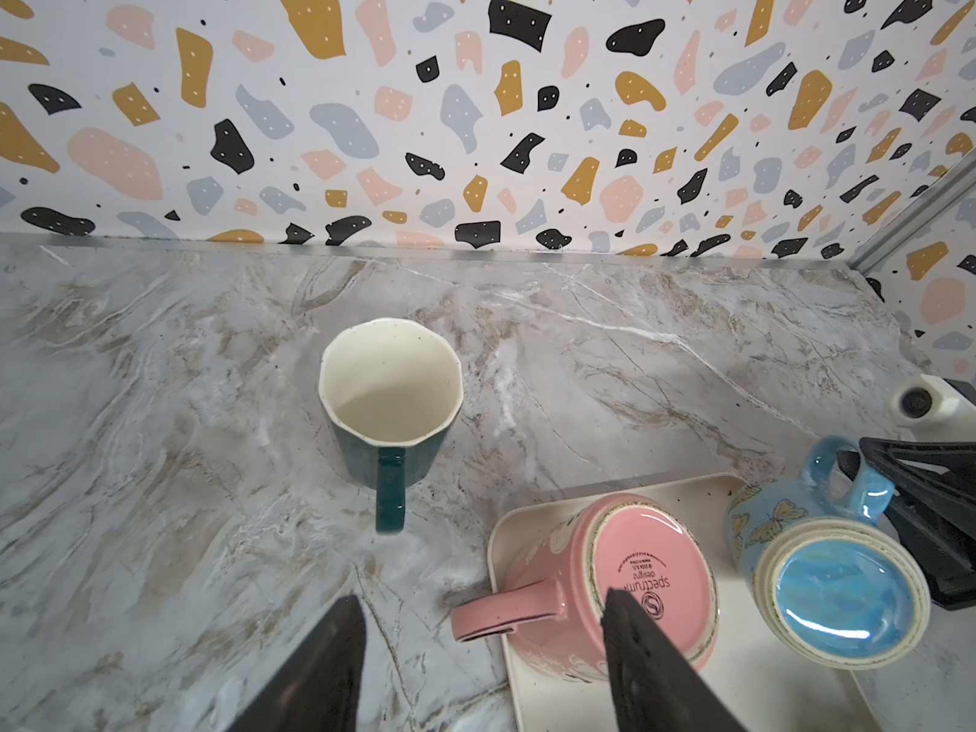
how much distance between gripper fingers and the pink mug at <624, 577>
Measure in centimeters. 14.1cm.
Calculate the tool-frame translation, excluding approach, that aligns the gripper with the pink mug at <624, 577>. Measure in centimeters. Right by 7.2cm, down by 8.8cm.
